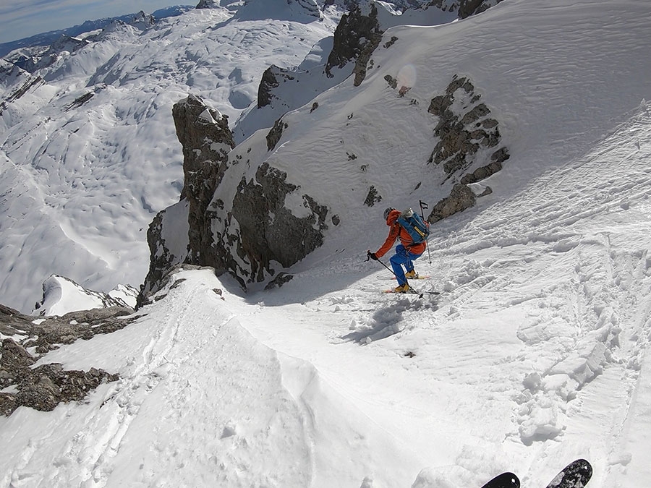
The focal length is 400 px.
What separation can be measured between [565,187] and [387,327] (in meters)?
7.86

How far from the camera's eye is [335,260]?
20516mm

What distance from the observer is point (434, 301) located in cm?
1038

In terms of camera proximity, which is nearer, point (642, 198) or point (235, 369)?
point (235, 369)

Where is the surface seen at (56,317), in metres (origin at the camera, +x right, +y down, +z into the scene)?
(-11.84, 3.25, 17.83)

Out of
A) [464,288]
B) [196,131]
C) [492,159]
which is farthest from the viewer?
[196,131]

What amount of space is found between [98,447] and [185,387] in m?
1.70

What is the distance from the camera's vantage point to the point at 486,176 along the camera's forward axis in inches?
690

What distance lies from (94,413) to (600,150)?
1649 cm

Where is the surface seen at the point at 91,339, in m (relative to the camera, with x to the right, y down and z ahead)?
(-7.14, 2.91, 12.34)

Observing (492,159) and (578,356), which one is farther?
(492,159)

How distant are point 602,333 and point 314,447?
4419 mm

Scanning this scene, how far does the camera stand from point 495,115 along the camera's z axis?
19.5 metres

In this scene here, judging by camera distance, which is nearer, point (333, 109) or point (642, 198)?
point (642, 198)

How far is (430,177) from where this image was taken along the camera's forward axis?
68.8 feet

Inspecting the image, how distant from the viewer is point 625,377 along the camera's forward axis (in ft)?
16.5

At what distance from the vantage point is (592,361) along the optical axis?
5461 millimetres

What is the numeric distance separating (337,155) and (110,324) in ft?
55.3

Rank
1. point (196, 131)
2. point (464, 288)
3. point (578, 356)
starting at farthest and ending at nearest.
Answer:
point (196, 131) → point (464, 288) → point (578, 356)

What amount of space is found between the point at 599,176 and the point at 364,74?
71.9ft

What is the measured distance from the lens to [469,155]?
19.5 metres

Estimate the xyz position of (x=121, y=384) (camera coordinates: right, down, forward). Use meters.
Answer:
(-4.34, 2.98, 8.59)

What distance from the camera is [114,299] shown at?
5953 centimetres
